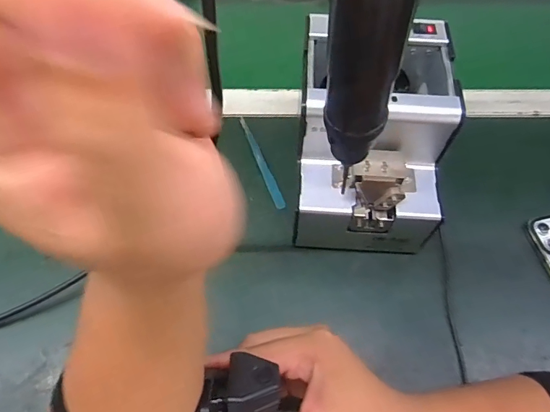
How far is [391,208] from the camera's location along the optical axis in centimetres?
36.3

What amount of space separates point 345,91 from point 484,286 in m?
0.30

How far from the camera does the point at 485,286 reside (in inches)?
16.07

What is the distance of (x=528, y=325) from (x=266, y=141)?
0.32m

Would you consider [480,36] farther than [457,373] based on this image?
Yes

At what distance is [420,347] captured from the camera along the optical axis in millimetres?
389

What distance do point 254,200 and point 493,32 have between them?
1037 mm

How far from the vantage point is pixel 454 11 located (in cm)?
118.9

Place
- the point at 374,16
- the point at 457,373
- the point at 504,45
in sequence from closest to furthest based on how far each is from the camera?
the point at 374,16 < the point at 457,373 < the point at 504,45

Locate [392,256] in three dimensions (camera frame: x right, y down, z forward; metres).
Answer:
(0.120, 0.051, 0.429)

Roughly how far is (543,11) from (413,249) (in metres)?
0.88

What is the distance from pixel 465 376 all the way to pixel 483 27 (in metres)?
1.10

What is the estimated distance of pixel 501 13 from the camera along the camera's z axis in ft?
3.54

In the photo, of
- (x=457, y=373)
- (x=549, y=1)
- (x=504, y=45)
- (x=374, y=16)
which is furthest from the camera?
(x=504, y=45)

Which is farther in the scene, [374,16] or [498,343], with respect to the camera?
[498,343]

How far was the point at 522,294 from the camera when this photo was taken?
405 mm

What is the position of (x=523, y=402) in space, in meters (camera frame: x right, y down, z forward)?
(0.169, 0.134, 0.290)

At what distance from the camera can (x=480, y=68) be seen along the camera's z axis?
1263 mm

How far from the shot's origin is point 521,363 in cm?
38.0

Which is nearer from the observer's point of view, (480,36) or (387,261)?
(387,261)

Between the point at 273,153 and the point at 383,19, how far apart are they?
12.57 inches

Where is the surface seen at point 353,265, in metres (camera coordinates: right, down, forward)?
(0.080, 0.060, 0.429)

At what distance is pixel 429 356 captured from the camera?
0.38 m
